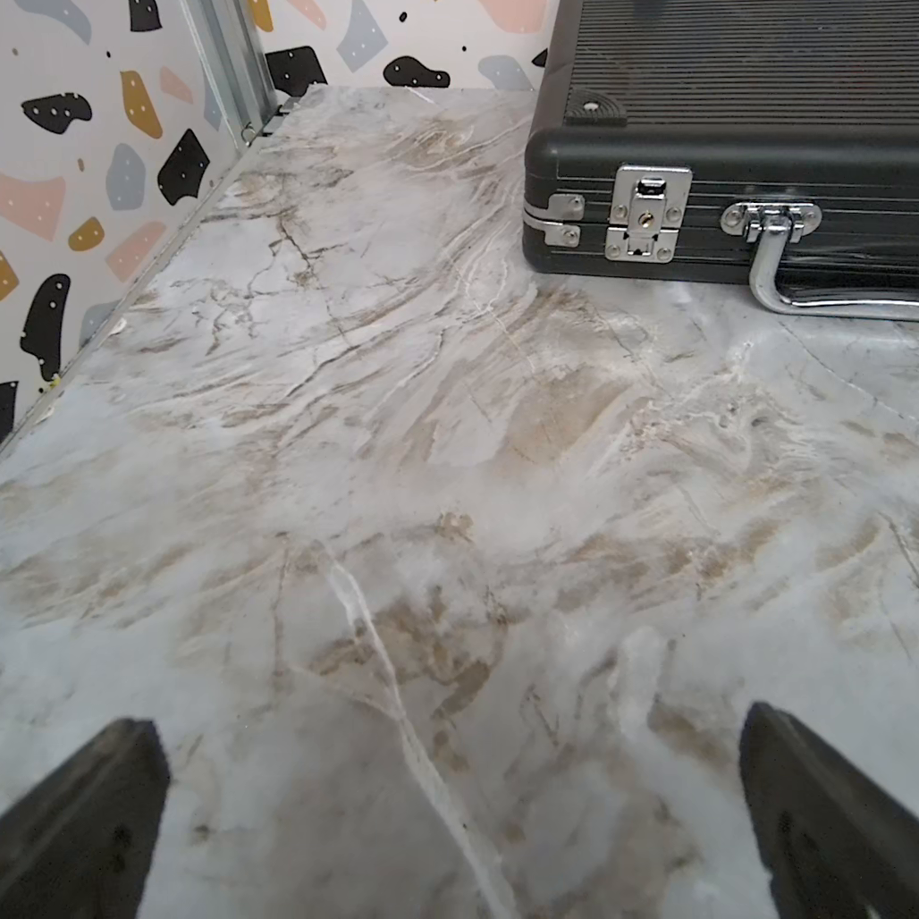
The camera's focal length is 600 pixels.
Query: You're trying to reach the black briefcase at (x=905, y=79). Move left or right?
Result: right
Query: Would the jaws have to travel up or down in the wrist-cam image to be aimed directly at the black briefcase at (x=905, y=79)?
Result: up
